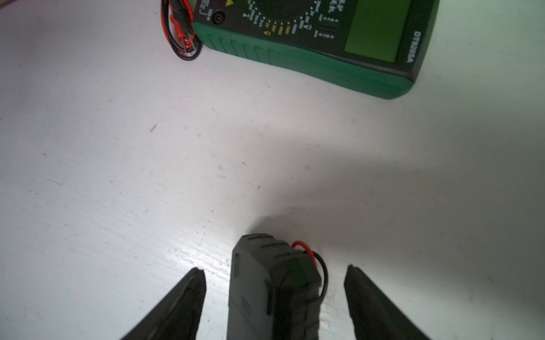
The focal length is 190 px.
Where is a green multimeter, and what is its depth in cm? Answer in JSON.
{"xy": [309, 44], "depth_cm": 13.1}
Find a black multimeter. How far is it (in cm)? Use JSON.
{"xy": [274, 288], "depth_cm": 9.2}
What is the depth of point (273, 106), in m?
0.157
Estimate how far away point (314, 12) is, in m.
0.132
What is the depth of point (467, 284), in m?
0.134
